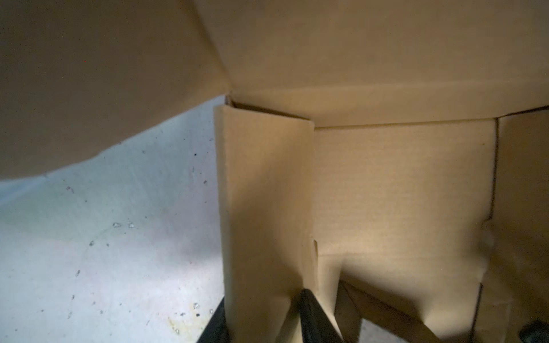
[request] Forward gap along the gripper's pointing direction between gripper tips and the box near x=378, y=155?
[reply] About 4.3 cm.
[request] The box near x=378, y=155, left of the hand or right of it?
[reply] Right.
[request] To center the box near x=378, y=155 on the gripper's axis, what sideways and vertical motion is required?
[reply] Right by 6.5 cm, up by 5.4 cm.
